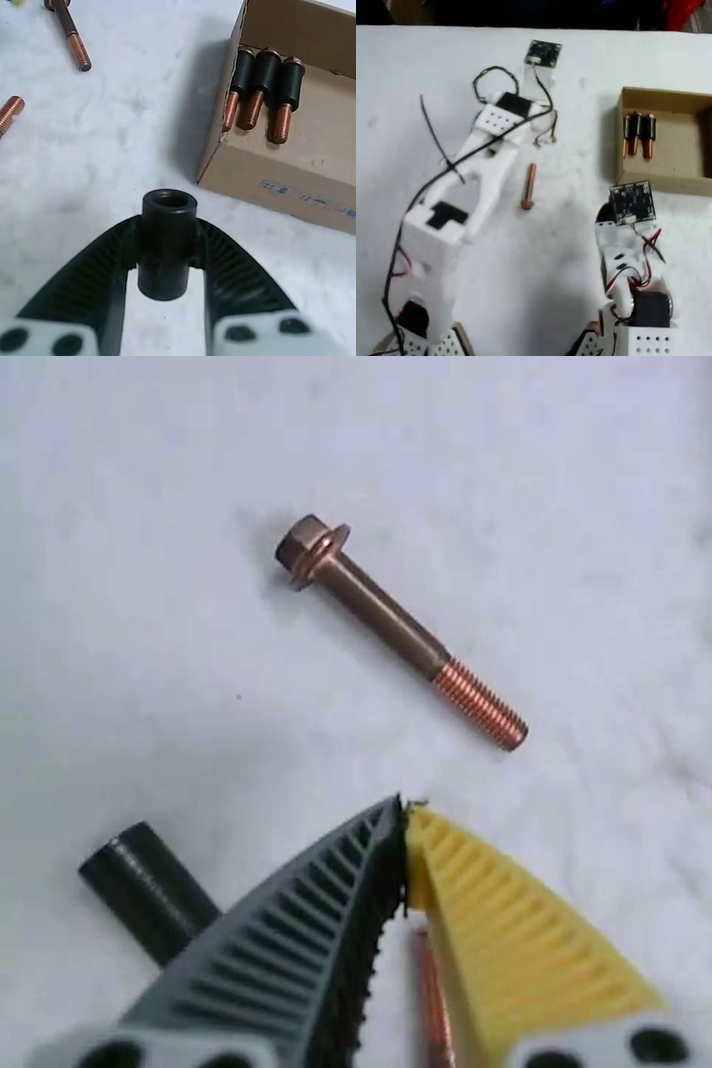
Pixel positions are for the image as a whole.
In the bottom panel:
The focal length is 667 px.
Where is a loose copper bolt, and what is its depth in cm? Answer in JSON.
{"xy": [398, 629], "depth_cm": 16.4}
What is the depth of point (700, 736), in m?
0.179
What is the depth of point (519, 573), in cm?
17.5
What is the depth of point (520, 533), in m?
0.175
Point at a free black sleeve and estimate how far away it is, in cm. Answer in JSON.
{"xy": [145, 892], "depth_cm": 15.3}
